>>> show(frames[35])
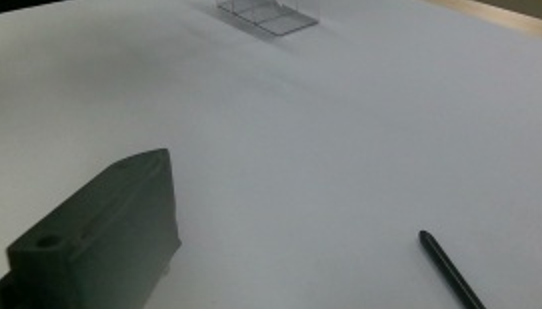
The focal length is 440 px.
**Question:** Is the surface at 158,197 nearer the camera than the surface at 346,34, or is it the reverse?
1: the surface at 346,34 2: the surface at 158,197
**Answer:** 2

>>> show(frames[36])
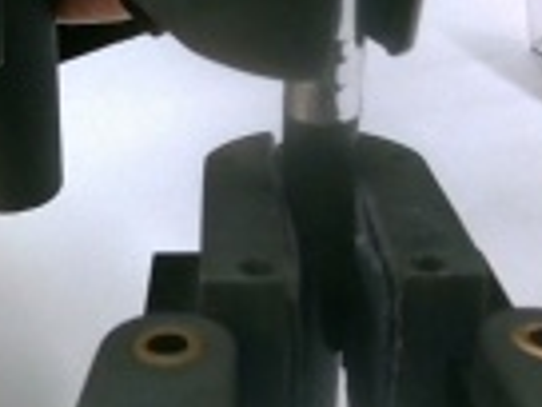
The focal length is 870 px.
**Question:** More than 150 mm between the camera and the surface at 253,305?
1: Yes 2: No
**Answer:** 2

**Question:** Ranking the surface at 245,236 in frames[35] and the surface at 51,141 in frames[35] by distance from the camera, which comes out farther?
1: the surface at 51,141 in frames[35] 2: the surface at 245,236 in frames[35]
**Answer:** 1

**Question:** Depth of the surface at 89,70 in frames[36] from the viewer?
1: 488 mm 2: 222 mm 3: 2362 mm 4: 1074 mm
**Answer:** 1

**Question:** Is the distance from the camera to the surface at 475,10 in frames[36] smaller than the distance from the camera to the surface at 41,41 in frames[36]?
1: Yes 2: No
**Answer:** 2

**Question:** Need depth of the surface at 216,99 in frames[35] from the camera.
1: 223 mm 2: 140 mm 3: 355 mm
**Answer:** 3

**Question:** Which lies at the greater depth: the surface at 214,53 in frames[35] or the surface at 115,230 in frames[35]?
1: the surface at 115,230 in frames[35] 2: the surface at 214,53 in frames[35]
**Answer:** 2

